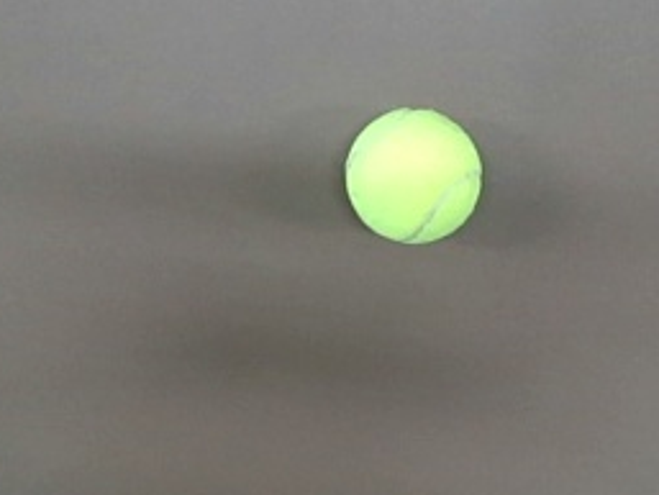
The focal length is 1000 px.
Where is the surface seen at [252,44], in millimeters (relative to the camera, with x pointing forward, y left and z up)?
(501, 39, 102)

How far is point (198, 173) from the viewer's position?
51.9 centimetres

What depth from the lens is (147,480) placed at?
0.566 meters

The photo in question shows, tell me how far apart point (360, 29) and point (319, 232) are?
0.351 feet

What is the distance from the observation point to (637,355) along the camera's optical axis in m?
0.538

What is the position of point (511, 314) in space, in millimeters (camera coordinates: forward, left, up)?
(534, -98, -36)

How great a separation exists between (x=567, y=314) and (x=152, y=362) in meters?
0.227

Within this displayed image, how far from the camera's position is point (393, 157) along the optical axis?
1.534 ft

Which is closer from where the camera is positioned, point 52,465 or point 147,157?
point 147,157

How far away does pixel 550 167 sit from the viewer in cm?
51.3

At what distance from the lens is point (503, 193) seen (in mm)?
517

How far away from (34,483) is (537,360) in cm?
29.1

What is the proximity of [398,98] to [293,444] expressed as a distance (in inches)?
7.91

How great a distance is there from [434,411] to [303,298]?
97 millimetres

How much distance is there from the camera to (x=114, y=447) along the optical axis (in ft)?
1.840

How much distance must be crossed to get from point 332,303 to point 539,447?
0.142 m

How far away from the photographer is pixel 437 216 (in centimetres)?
47.2

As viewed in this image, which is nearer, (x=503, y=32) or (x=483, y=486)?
(x=503, y=32)

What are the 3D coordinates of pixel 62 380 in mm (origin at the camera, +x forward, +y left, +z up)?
(551, 147, -74)

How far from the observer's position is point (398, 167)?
0.467m
